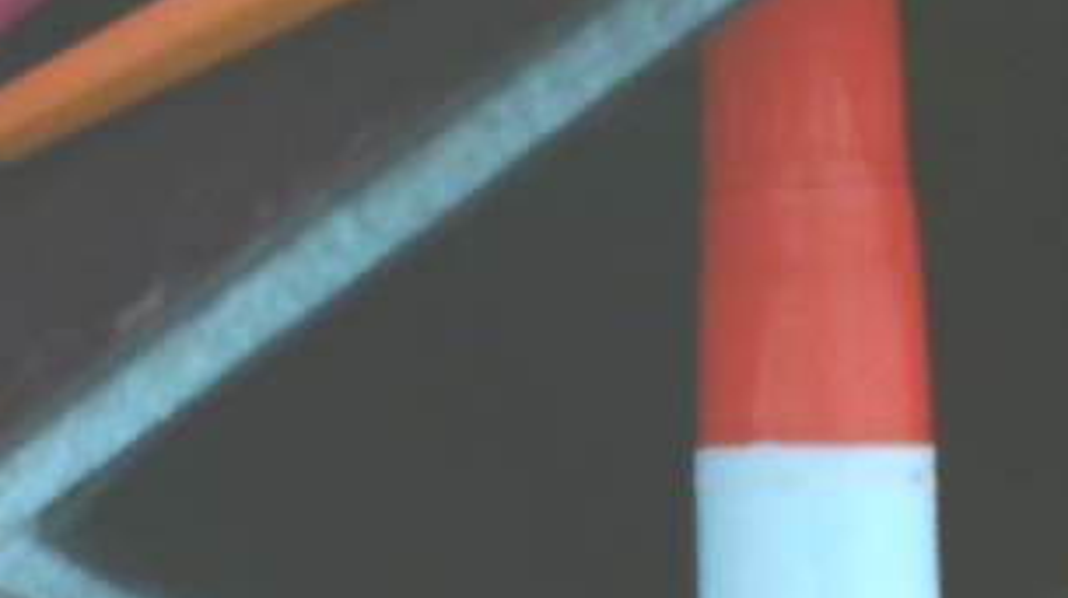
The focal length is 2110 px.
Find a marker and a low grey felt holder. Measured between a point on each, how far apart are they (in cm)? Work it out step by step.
Marker: pixel (817, 529), depth ≈ 13.6 cm
Low grey felt holder: pixel (288, 382), depth ≈ 17.5 cm
Gap across the image ≈ 3.6 cm
Depth gap = 17.5 - 13.6 = 3.9 cm
Straight-line distance = sqrt(gap across the image^2 + depth gap^2) = sqrt(3.6^2 + 3.9^2) = 5.3 cm
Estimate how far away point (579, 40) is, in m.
0.116
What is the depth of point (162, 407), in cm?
12.9
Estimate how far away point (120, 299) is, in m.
0.137
